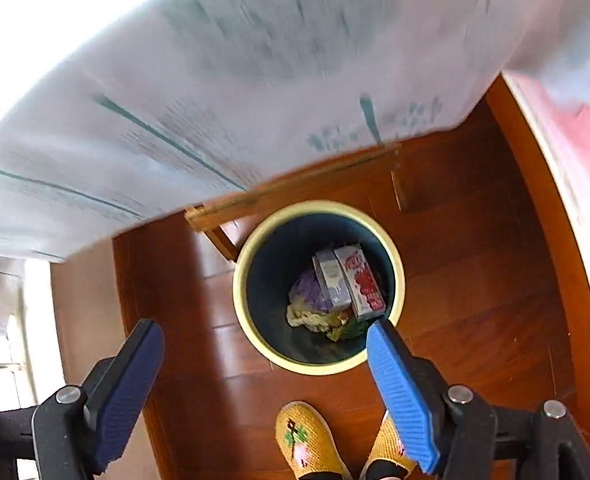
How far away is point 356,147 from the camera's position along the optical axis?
0.216 metres

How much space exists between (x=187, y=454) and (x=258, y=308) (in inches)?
20.65

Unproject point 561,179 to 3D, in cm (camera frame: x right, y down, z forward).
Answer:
(35.5, -7.4, 36.1)

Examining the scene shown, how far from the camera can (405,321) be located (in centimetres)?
65.5

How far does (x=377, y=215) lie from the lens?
2.312ft

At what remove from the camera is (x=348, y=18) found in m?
0.109

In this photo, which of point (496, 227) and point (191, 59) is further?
point (496, 227)

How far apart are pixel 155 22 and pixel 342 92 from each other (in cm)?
9.1

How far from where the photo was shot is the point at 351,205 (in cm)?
72.2

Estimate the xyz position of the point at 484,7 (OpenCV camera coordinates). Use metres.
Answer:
(0.081, -0.094, 0.106)

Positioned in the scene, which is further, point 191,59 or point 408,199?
point 408,199

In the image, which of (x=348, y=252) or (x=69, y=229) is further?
(x=348, y=252)

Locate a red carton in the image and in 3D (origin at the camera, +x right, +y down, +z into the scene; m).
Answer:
[362,282], at (0.115, 0.073, 0.595)

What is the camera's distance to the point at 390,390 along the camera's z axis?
0.095m

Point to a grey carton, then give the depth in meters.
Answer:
(329,278), 0.610 meters

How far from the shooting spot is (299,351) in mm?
561

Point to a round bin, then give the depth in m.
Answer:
[244, 319], 0.484 m

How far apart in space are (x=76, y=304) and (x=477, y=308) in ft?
2.624

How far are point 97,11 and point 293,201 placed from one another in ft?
1.724

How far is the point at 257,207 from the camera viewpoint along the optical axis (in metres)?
0.620
